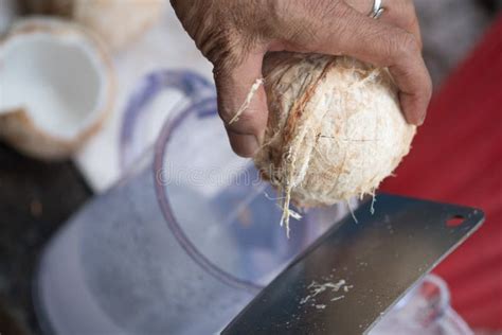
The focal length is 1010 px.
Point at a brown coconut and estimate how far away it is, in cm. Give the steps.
Position in the image: (330, 127)
Edges: (318, 55), (339, 199)
Size in the image = sqrt((339 - 318)**2 + (199 - 55)**2) = 146 px
Actual size ~ 9.8 cm
Depth = focal length * actual size / size in the image = 1010 * 9.8 / 146 = 67.8 cm
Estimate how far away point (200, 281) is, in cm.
77.4
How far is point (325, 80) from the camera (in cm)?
67.3
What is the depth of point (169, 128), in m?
0.798
